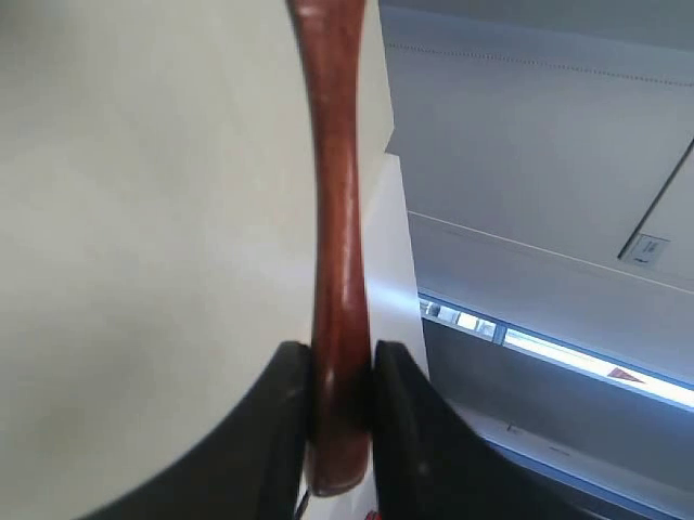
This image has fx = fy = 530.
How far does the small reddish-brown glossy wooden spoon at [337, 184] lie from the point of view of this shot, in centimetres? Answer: roughly 10.1 centimetres
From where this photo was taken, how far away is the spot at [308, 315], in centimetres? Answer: roughly 49.2 centimetres
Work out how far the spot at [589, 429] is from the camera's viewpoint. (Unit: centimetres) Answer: roughly 262.4 centimetres
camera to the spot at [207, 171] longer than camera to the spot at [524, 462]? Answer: nope
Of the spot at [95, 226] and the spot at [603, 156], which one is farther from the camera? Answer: the spot at [603, 156]
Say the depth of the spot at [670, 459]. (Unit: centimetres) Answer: roughly 253.4 centimetres
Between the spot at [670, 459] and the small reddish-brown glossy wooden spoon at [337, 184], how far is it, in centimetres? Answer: roughly 306.3 centimetres
